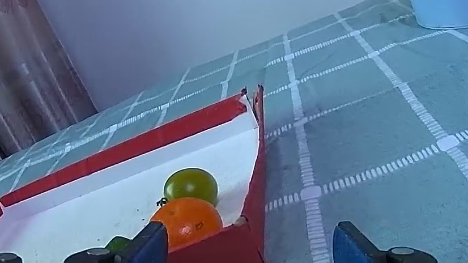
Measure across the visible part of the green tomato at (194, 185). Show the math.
Actual size ~ 3.5 cm
Edges: (165, 183), (217, 187)
Apparent size = sqrt((217 - 165)**2 + (187 - 183)**2) = 52 px
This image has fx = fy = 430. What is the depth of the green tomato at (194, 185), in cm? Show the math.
Distance = focal length * actual size / apparent size = 430 * 3.5 / 52 = 28.9 cm
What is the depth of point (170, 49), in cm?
126.1
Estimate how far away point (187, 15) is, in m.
1.192
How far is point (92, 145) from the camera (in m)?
0.555
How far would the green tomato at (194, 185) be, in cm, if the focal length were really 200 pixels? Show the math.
Distance = focal length * actual size / apparent size = 200 * 3.5 / 52 = 13.5 cm
